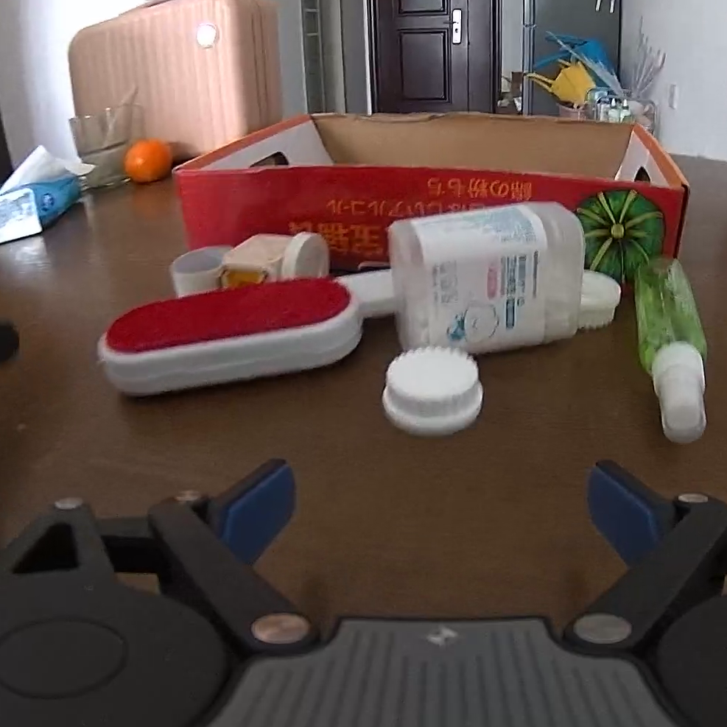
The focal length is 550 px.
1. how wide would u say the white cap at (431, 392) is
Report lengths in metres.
Around 0.040 metres across.
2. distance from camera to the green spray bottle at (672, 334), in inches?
8.9 inches, roughly.
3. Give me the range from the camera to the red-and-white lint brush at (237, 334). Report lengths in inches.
That's 9.0 inches.
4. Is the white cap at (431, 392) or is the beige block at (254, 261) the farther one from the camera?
The beige block lies farther out.
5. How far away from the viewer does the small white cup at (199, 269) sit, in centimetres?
The depth is 31.6 centimetres.
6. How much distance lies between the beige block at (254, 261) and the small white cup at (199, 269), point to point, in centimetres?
Close to 5.7 centimetres.
